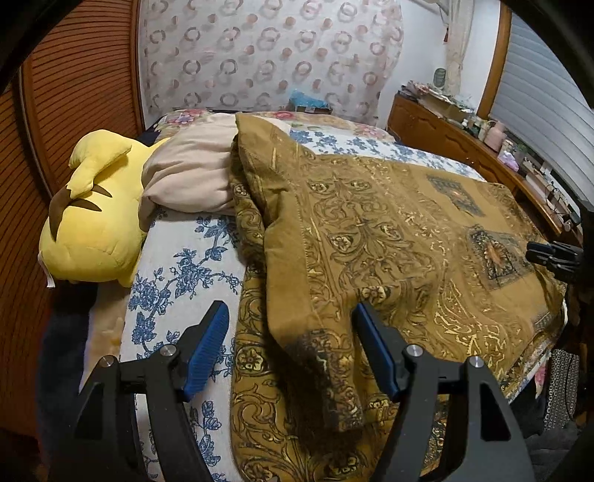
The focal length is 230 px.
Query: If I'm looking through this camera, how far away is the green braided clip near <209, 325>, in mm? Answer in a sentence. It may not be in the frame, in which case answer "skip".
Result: skip
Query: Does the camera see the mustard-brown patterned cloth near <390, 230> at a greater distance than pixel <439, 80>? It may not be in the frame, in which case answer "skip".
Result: No.
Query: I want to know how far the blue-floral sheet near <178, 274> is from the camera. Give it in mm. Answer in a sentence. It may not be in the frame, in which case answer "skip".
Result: Relative to the camera, the blue-floral sheet near <178, 274> sits at a depth of 160 millimetres.
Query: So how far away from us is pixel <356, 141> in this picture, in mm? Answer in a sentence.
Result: The depth of pixel <356, 141> is 368 millimetres.
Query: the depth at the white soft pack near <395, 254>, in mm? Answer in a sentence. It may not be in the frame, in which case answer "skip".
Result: skip
